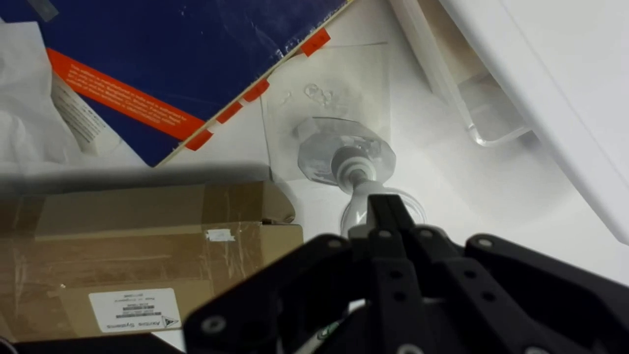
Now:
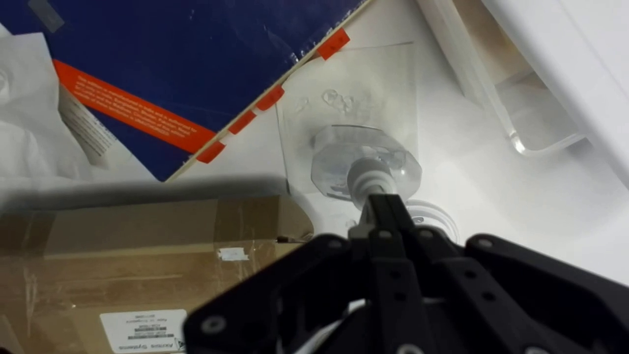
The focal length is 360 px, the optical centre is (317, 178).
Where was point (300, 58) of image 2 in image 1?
[284, 54]
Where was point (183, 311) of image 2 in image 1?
[171, 291]
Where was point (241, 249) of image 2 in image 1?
[227, 230]
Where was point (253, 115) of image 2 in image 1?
[240, 106]
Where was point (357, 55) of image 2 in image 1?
[337, 53]
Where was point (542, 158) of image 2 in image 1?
[496, 147]
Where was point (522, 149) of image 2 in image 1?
[479, 140]
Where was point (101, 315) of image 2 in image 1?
[90, 295]
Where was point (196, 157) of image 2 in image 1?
[185, 144]
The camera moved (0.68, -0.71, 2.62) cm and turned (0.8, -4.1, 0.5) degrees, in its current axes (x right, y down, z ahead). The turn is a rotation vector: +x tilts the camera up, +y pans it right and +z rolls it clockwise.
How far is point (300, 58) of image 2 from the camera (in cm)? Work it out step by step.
Match in image 1: (284, 54)
Lens distortion: small
Corrected for the turn = (284, 54) rotated by (-0.8, 4.1, -0.5) degrees = (309, 60)
Disparity in x = 309 − 300 = 9 px, too small to triangulate
Estimated depth ≈ 27.3 cm
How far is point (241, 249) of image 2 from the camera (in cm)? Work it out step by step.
Match in image 1: (227, 230)
Lens distortion: small
Corrected for the turn = (227, 230) rotated by (-0.8, 4.1, -0.5) degrees = (254, 235)
Disparity in y = 235 − 249 = -14 px
Pixels from centre = 235 − 178 = 57 px
Depth = (focal length × move down − pixels from centre × move ahead) ÷ disparity = (360 × (-0.71) − 57 × 2.62) ÷ (-14) = (-255.6 − 149.34) ÷ (-14) = -404.94 ÷ (-14) = 28.9 cm
